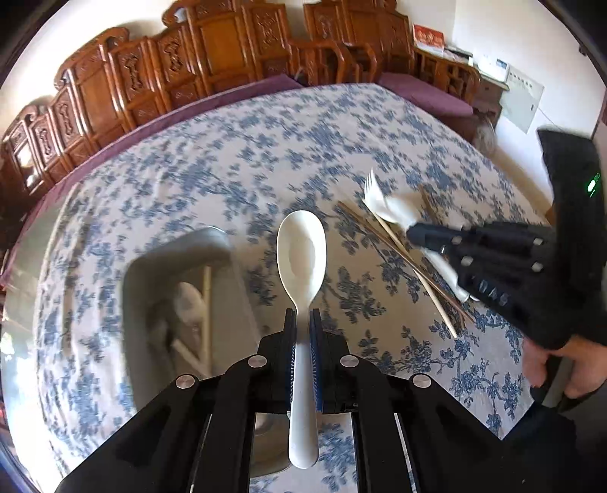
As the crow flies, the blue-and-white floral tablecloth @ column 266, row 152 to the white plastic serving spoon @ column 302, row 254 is 27.1 centimeters.
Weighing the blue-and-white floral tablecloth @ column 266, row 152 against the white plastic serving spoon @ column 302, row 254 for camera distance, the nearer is the white plastic serving spoon.
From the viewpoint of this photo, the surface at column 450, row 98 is 79.4 centimeters away.
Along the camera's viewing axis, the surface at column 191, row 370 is 18.2 centimeters out.
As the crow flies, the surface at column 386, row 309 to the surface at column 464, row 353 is 9.9 centimeters.
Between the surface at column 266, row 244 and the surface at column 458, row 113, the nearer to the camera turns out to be the surface at column 266, row 244.
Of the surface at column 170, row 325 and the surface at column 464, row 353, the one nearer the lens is the surface at column 464, row 353.
